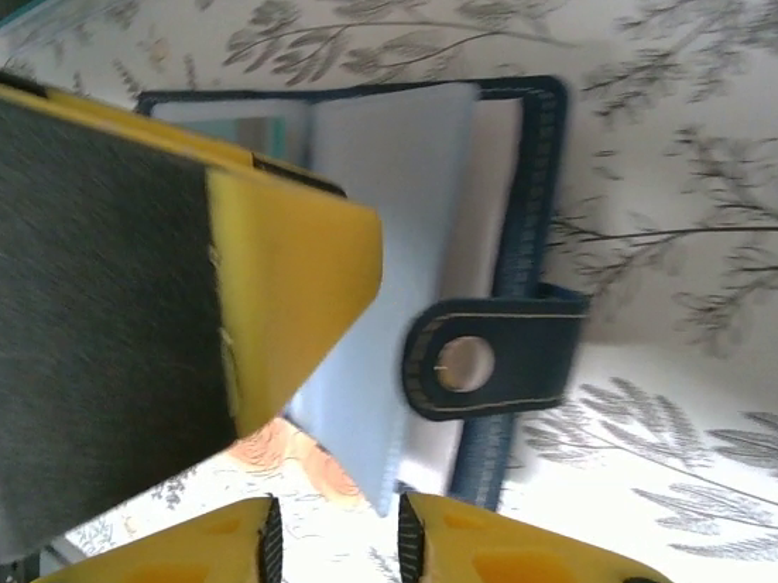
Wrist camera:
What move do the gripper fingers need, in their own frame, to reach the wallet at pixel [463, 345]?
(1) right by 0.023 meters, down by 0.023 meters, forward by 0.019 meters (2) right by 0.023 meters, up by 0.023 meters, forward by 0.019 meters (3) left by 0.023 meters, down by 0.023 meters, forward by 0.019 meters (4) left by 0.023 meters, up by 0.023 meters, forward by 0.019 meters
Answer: (2)
